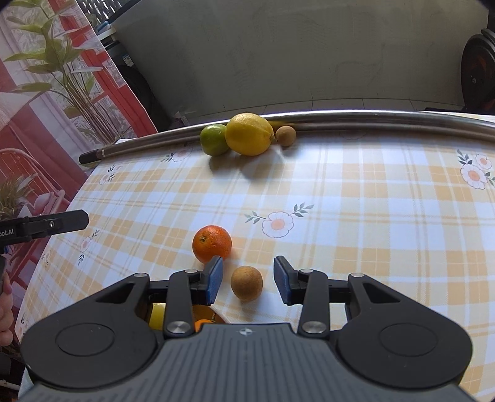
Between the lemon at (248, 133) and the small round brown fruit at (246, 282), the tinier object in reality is the small round brown fruit.
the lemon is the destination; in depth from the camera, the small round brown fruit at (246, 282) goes farther
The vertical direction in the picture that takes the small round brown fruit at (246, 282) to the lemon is up.
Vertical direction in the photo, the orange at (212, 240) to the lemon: up.
